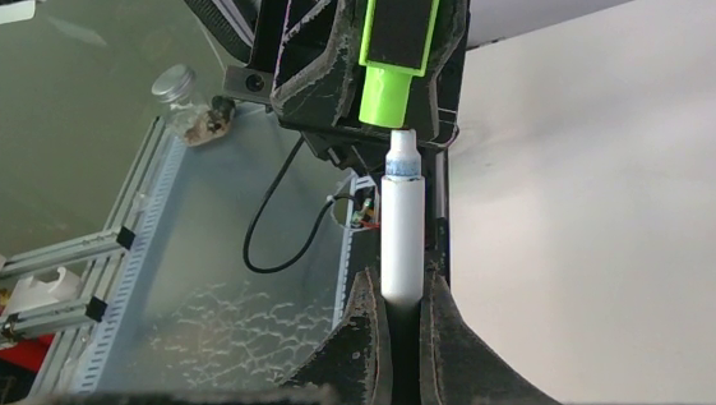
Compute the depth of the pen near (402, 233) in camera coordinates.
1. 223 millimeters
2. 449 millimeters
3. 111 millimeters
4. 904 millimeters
3
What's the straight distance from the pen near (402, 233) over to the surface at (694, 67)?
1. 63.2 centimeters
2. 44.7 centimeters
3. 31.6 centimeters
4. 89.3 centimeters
1
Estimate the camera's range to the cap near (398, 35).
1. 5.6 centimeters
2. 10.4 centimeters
2
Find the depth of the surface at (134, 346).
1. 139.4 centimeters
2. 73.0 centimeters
2
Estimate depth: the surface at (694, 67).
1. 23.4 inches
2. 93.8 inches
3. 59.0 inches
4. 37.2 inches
1
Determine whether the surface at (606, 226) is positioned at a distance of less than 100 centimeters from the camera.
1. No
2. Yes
2
